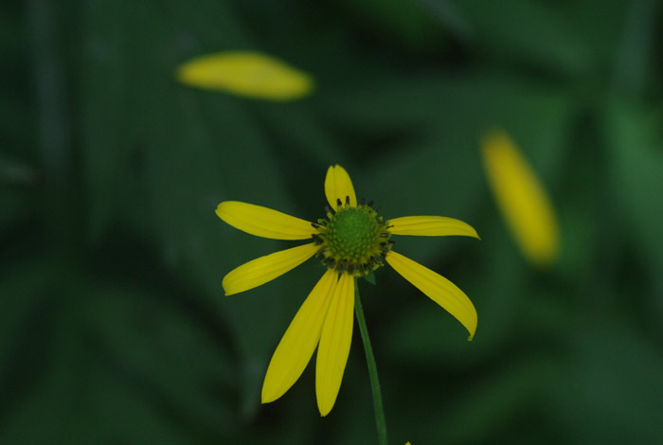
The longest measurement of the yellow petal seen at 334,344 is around 1.1 inches.
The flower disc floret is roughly 0.6 inches across.
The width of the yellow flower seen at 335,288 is 2.2 inches.
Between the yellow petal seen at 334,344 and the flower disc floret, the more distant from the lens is the flower disc floret.
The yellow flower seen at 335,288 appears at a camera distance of 7.9 inches.
